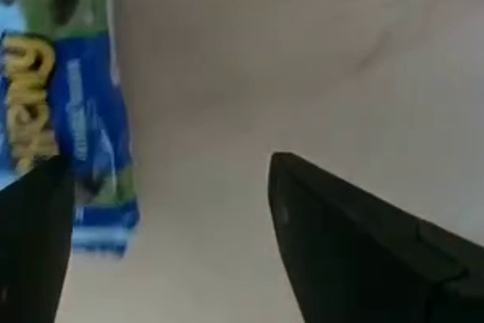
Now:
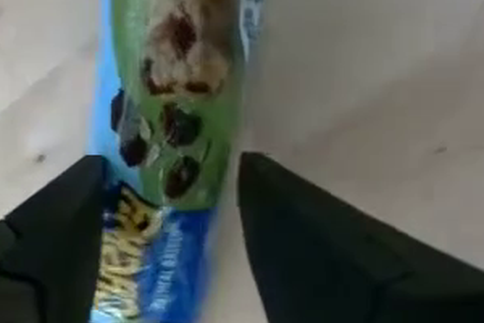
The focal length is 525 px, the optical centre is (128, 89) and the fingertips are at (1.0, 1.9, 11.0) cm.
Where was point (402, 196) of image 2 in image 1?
[248, 26]
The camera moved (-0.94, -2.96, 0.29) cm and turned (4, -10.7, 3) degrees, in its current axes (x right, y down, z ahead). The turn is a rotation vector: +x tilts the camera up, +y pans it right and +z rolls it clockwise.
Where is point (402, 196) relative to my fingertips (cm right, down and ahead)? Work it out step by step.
Same point in image 1: (248, 26)
Lens distortion: small
Corrected for the turn = (248, 26) rotated by (-4, 10.7, -3) degrees = (353, 51)
Shift in y = 51 - 196 = -145 px
Pixels from centre = 51 - 89 = -38 px
Depth = (focal length * move down - pixels from centre * move ahead) / shift = (525 * (-2.96) - (-38) * 0.29) / (-145) = (-1554 - (-11.02)) / (-145) = -1542.98 / (-145) = 10.6 cm
Right of the camera = (x - centre x) * depth / focal length = (402 - 128) * 10.6 / 525 = 5.5 cm
Down from the camera = (y - centre y) * depth / focal length = (196 - 89) * 10.6 / 525 = 2.2 cm
Offset = (right, down, depth) - fingertips = (5.5, 2.2, 10.6) - (1.0, 1.9, 11.0) = (4.5, 0.3, -0.4) cm
Between the fingers? maybe
